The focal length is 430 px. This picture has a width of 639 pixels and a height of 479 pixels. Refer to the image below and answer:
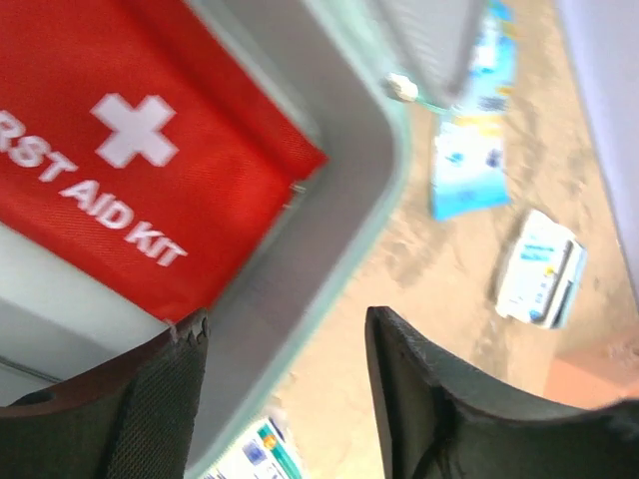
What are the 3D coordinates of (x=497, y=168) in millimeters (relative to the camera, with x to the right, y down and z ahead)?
(161, -65, 388)

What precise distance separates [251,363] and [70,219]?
0.109 meters

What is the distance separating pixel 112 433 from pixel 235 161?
169mm

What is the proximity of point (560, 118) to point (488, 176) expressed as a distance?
5.53 inches

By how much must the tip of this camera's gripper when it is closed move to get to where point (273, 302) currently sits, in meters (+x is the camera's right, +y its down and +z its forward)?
(-0.017, 0.008, 0.085)

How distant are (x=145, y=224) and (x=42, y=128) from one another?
5.9 centimetres

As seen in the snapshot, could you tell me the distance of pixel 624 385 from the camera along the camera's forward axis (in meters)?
0.514

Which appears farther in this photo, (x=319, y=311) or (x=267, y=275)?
(x=267, y=275)

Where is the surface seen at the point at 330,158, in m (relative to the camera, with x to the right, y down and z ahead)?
(0.007, -0.051, 0.269)

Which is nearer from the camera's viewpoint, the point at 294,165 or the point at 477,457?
the point at 477,457

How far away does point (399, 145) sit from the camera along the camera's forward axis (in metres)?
0.221

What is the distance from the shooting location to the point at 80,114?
0.184 metres

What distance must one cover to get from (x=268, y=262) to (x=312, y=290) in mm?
50

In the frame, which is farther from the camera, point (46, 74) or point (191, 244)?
point (191, 244)

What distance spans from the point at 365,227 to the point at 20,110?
0.526 feet

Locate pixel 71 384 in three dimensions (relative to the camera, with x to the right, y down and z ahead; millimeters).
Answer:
(-49, 29, 83)

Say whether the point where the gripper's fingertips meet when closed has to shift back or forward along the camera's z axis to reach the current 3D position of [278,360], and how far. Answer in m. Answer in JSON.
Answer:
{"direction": "forward", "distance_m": 0.062}

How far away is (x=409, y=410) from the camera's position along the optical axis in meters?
0.107

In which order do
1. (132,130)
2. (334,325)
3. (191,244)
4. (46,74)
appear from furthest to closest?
(334,325) → (191,244) → (132,130) → (46,74)

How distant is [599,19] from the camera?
16.31 inches

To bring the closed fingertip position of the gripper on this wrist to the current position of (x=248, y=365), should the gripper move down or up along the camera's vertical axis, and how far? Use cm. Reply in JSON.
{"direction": "down", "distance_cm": 3.8}

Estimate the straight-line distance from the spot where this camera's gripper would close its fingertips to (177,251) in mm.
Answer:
100

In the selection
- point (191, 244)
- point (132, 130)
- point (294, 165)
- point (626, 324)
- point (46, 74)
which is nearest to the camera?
point (46, 74)

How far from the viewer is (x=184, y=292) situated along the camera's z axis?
0.230 metres

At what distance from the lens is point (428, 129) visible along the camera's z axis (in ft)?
1.128

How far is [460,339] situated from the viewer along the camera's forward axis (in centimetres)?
44.0

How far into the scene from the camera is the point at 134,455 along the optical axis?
0.085 metres
